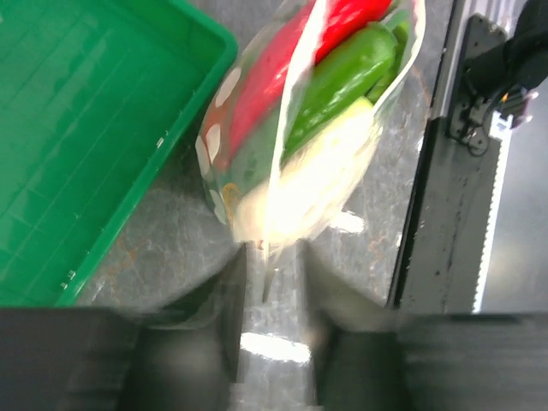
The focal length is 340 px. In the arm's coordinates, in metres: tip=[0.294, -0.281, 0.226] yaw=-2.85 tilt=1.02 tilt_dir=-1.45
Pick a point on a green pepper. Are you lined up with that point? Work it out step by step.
Green pepper: at (342, 72)
Where the gripper would land, going straight down: (223, 248)
Offset right in the picture ≈ 0.041 m
Offset up in the picture ≈ 0.093 m
Picture right, in the arm's axes = (cos(yaw), sin(yaw)) = (cos(-2.85), sin(-2.85)) = (-0.958, -0.287)
Picture up, in the arm's axes = (-sin(yaw), cos(yaw)) = (0.287, -0.958)
Move = offset right × picture right + offset up × picture up = 0.041 × (-0.958, -0.287) + 0.093 × (0.287, -0.958) = (-0.013, -0.101) m
Goal = tip + move = (0.294, -0.281) + (-0.013, -0.101) = (0.281, -0.382) m
Distance to move = √((-0.013)² + (-0.101)²) = 0.102 m
Lined up (within 0.02 m)? 0.102 ≥ 0.02, so no
